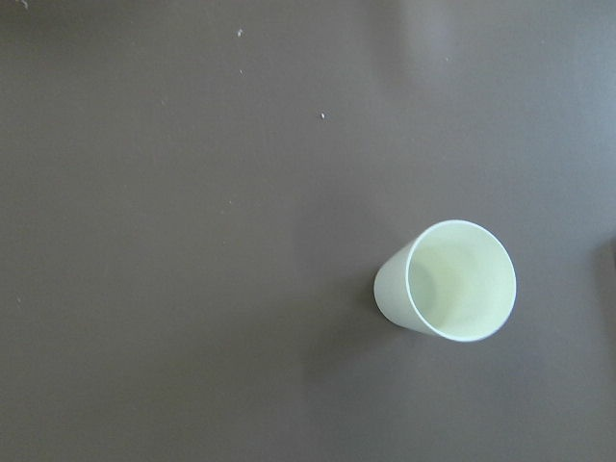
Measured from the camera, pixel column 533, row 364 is 37.9 centimetres away.
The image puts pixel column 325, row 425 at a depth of 33.0 centimetres.
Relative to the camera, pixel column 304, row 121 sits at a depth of 38.5 centimetres.
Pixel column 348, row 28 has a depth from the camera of 41.8 centimetres.
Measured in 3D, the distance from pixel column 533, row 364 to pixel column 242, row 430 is 24.7 centimetres.
